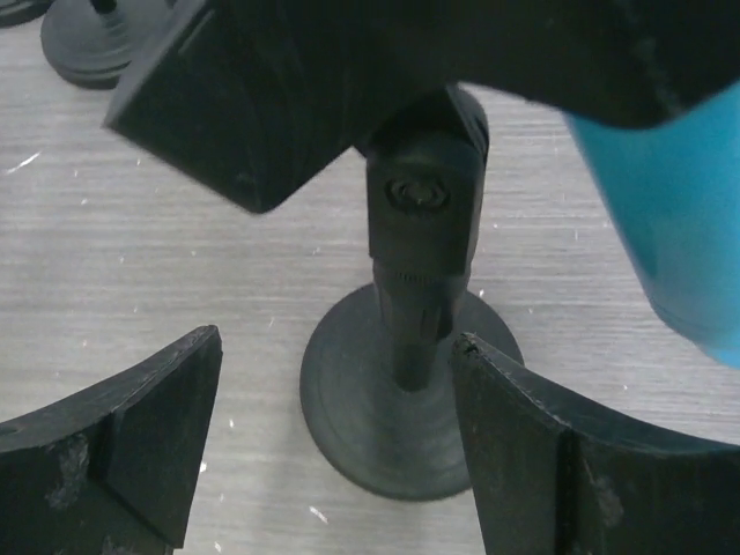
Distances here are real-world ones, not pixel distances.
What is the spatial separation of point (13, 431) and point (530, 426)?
0.084 meters

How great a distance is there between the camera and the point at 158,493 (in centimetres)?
10.0

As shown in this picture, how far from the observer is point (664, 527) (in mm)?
57

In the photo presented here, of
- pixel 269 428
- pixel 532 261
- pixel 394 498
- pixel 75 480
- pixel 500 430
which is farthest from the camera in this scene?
pixel 532 261

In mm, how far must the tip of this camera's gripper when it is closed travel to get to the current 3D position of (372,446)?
96

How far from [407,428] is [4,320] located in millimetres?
239

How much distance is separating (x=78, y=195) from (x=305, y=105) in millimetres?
305

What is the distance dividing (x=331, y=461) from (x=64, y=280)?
0.191 meters

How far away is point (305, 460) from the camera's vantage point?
237mm

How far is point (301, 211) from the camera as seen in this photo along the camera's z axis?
0.964 feet

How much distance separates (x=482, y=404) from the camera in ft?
0.385

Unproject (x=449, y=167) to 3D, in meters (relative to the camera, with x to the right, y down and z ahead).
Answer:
(0.013, -0.018, 0.081)

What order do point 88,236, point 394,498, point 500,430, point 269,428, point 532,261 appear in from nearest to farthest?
point 500,430 → point 394,498 → point 269,428 → point 532,261 → point 88,236

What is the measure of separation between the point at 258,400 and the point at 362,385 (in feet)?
0.184

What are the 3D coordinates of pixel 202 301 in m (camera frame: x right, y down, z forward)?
(-0.093, 0.013, 0.274)

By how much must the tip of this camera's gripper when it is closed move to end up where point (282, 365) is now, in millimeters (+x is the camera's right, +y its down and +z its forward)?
(-34, 26, 108)

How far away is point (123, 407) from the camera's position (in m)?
0.086

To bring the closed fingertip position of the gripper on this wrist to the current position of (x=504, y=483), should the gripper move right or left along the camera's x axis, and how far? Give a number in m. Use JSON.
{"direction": "right", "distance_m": 0.039}

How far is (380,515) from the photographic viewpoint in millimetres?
226

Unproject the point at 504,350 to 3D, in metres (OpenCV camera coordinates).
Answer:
(0.064, 0.035, 0.242)

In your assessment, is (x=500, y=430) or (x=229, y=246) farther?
(x=229, y=246)

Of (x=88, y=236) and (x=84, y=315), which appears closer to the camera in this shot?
(x=84, y=315)

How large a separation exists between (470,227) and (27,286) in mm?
293

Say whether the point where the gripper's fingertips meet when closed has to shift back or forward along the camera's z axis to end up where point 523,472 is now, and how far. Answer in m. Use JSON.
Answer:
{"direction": "back", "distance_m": 0.057}

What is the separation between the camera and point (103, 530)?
0.252ft

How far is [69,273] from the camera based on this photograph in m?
0.286

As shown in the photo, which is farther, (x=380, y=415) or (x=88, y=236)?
(x=88, y=236)
